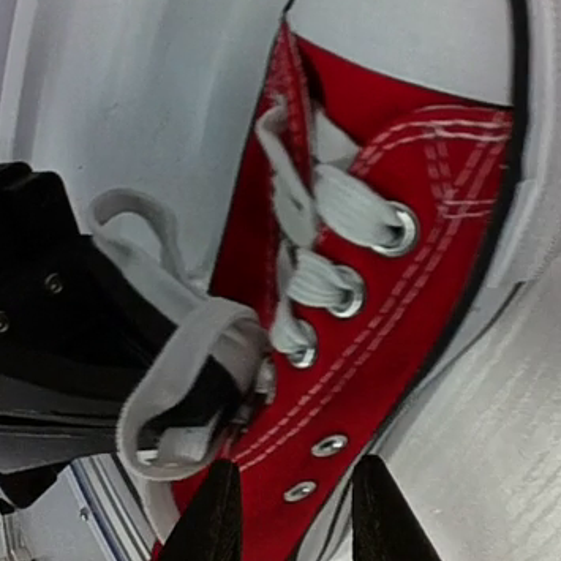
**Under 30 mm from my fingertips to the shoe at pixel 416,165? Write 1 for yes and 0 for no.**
0

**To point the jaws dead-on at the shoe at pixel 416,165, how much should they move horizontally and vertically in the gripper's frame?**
right by 18 mm, then up by 53 mm

